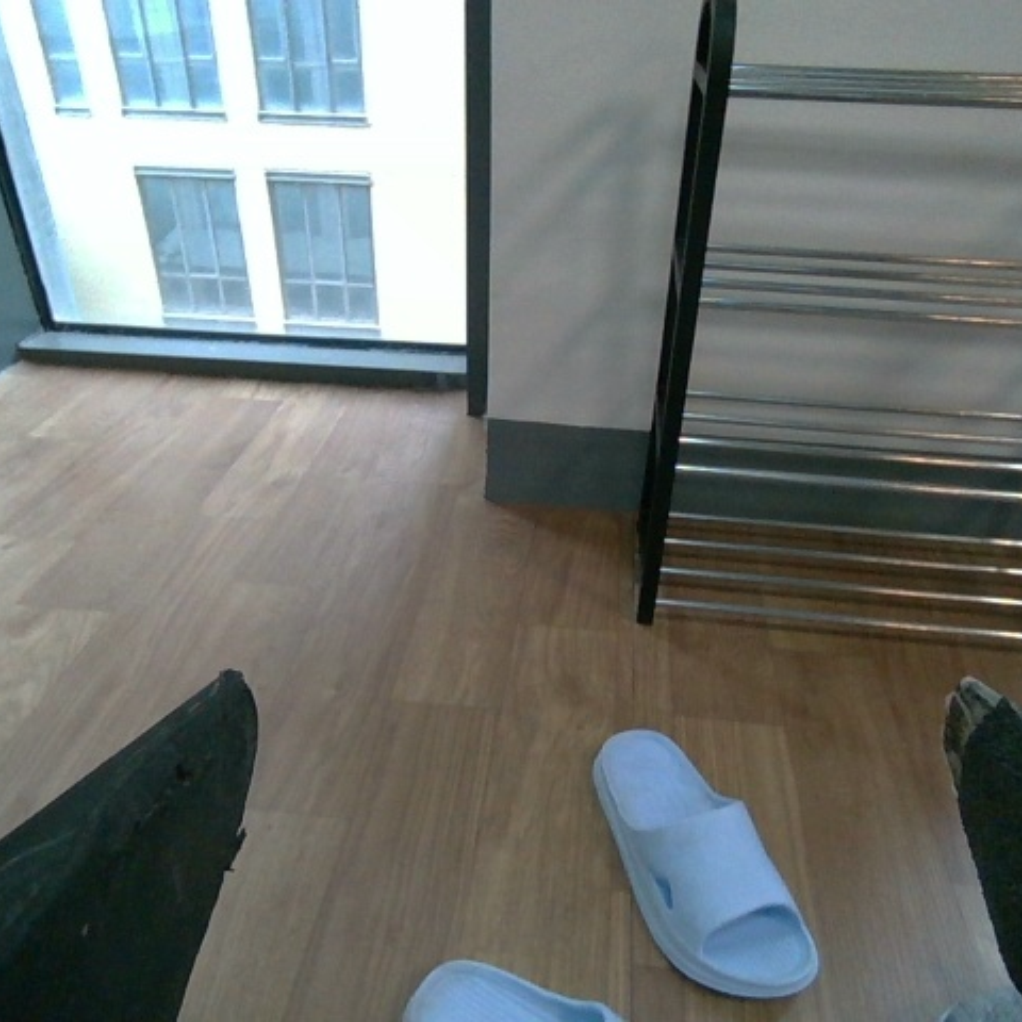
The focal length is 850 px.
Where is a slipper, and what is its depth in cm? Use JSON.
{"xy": [697, 861], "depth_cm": 60.3}
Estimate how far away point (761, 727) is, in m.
0.759
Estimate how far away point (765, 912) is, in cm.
59.1
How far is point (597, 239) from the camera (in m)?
0.865
